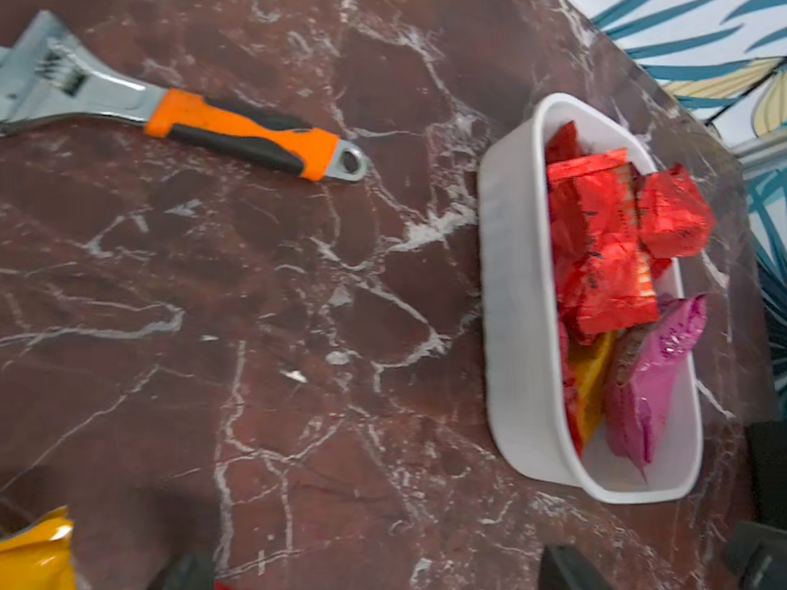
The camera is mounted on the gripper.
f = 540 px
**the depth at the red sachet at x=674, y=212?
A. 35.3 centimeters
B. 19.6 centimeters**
A

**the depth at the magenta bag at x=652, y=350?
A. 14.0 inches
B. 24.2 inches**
A

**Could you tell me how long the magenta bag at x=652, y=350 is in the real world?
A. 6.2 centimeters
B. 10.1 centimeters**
B

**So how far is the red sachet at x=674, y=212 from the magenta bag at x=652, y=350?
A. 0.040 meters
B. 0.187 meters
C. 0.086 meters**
C

